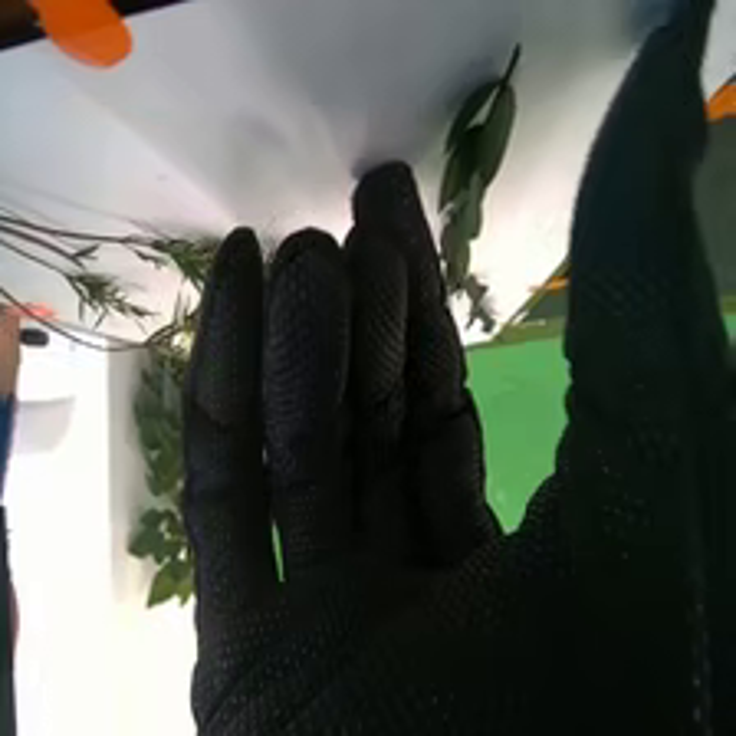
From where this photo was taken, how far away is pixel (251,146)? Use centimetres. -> 11.5 cm
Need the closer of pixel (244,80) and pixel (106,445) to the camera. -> Pixel (244,80)
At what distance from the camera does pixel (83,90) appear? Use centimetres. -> 9.0 cm
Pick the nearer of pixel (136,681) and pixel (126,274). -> Pixel (126,274)
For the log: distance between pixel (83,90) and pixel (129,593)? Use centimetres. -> 335.6 cm
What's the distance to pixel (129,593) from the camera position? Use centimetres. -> 277.3 cm
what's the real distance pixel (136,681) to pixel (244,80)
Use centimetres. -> 343.2 cm
